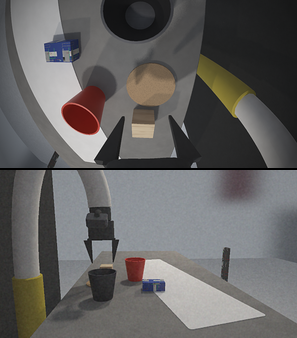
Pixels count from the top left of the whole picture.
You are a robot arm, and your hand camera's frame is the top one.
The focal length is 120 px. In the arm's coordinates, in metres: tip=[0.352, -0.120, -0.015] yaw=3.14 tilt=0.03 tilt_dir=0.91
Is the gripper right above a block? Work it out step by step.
Block: at (143, 123)
Where the gripper would land: (146, 94)
Error right in the image ≈ -0.008 m
Error up in the image ≈ -0.042 m
Image right, in the arm's axes = (cos(yaw), sin(yaw)) = (cos(3.14), sin(3.14)) = (-1.000, 0.002)
Image up, in the arm's axes = (-sin(yaw), cos(yaw)) = (-0.002, -1.000)
Move = error right · image right + error up · image up = -0.008 · (-1.000, 0.002) + (-0.042) · (-0.002, -1.000) = (0.008, 0.042) m
New position = tip + move = (0.352, -0.120) + (0.008, 0.042) = (0.360, -0.078) m
Length of the move = √(0.008² + 0.042²) = 0.043 m
Lined up (within 0.02 m)? 0.043 ≥ 0.02, so no
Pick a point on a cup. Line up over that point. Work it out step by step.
Cup: at (81, 115)
Where the gripper would land: (146, 94)
Error right in the image ≈ -0.134 m
Error up in the image ≈ -0.027 m
Image right, in the arm's axes = (cos(yaw), sin(yaw)) = (cos(3.14), sin(3.14)) = (-1.000, 0.002)
Image up, in the arm's axes = (-sin(yaw), cos(yaw)) = (-0.002, -1.000)
Move = error right · image right + error up · image up = -0.134 · (-1.000, 0.002) + (-0.027) · (-0.002, -1.000) = (0.134, 0.027) m
New position = tip + move = (0.352, -0.120) + (0.134, 0.027) = (0.486, -0.093) m
Length of the move = √(0.134² + 0.027²) = 0.137 m
Lined up before moving (within 0.02 m)? 0.137 ≥ 0.02, so no
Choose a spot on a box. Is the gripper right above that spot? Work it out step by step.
Box: at (62, 51)
Where the gripper would land: (146, 94)
Error right in the image ≈ -0.144 m
Error up in the image ≈ 0.102 m
Image right, in the arm's axes = (cos(yaw), sin(yaw)) = (cos(3.14), sin(3.14)) = (-1.000, 0.002)
Image up, in the arm's axes = (-sin(yaw), cos(yaw)) = (-0.002, -1.000)
Move = error right · image right + error up · image up = -0.144 · (-1.000, 0.002) + 0.102 · (-0.002, -1.000) = (0.144, -0.102) m
New position = tip + move = (0.352, -0.120) + (0.144, -0.102) = (0.496, -0.222) m
Length of the move = √(0.144² + (-0.102)²) = 0.176 m
Lined up (within 0.02 m)? 0.176 ≥ 0.02, so no
